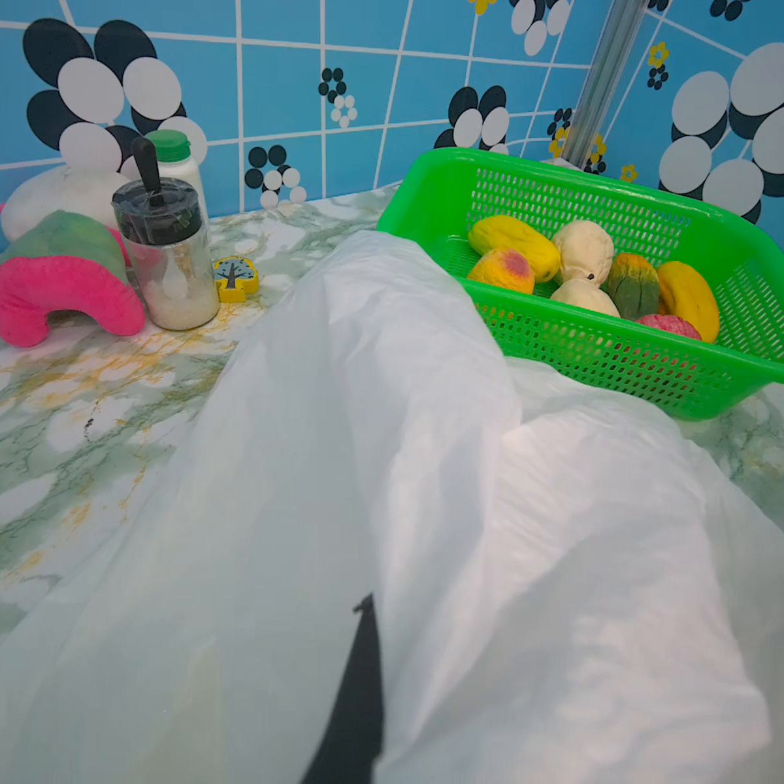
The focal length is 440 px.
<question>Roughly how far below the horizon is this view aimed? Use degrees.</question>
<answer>About 48 degrees</answer>
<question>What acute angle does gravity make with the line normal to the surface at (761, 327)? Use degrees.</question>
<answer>About 79 degrees</answer>
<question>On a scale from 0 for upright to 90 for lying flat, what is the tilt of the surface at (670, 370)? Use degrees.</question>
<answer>About 18 degrees</answer>
